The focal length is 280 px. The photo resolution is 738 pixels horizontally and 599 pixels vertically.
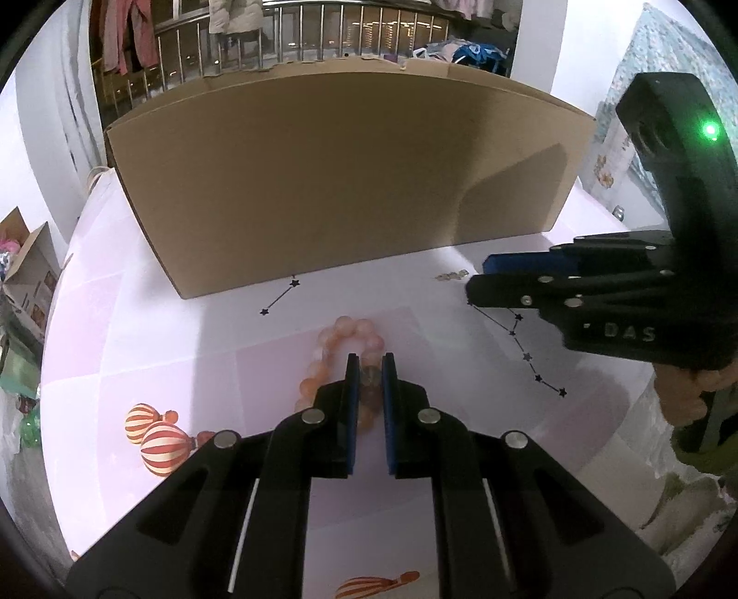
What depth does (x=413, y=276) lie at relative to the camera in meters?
0.171

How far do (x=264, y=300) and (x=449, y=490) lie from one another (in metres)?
0.136

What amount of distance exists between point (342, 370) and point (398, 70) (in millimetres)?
325

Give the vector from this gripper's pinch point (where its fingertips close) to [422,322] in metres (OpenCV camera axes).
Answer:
(0.027, -0.020, 0.019)

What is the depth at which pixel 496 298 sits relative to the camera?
0.446 ft

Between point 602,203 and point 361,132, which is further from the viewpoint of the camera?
point 602,203

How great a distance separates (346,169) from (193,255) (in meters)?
0.091

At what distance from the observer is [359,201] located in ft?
0.458

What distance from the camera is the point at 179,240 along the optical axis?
118 mm

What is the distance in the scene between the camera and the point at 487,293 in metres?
0.140

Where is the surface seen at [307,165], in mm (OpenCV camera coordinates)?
(-28, -56, 114)

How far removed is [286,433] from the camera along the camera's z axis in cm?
6.5

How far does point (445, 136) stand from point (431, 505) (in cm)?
16.6

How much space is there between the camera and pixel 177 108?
72mm

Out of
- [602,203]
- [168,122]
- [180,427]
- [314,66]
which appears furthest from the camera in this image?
[602,203]

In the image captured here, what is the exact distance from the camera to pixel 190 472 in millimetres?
47

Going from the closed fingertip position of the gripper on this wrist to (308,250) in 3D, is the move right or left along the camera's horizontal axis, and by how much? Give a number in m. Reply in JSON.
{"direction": "left", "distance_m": 0.035}

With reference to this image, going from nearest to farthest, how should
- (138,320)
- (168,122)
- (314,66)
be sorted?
(168,122)
(138,320)
(314,66)

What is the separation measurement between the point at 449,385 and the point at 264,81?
0.500 ft

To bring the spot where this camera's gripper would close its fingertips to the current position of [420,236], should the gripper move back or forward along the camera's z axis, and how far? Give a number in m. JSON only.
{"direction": "forward", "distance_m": 0.045}

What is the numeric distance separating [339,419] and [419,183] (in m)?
0.120

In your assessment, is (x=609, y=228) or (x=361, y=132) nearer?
(x=361, y=132)

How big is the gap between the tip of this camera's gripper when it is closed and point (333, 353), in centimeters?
1.9

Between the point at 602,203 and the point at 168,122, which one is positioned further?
the point at 602,203

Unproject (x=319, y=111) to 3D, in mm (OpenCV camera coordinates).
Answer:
(-21, -73, 95)

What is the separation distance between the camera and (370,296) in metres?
0.159

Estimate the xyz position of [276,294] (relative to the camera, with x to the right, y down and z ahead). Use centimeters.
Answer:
(-5.4, 0.0, 15.7)
